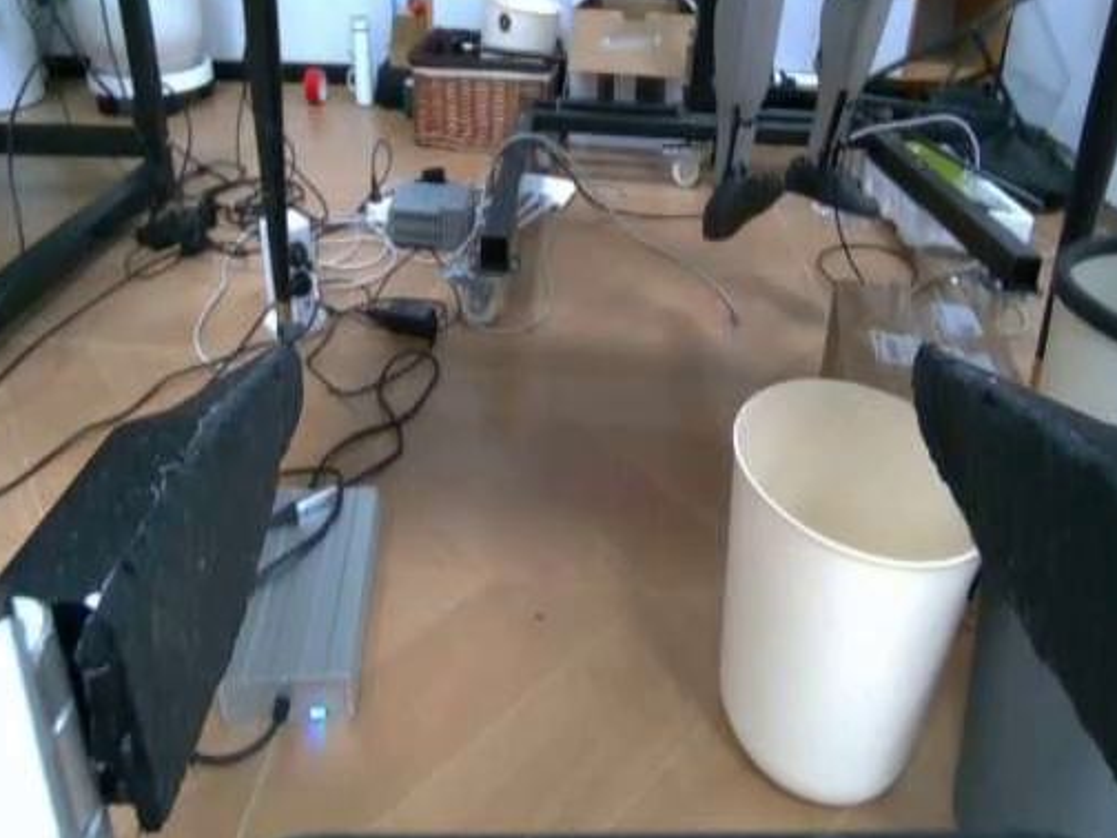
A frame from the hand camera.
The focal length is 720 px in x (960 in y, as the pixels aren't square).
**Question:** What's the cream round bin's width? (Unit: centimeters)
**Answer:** 19.6

